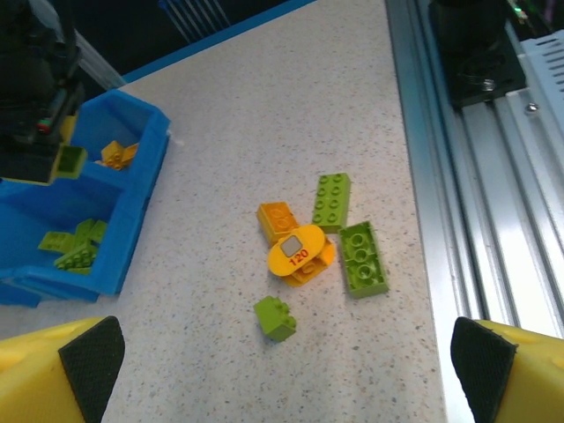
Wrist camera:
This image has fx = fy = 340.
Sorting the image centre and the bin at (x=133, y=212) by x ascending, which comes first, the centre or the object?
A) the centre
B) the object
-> B
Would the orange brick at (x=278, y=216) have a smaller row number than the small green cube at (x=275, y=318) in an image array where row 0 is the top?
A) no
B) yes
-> B
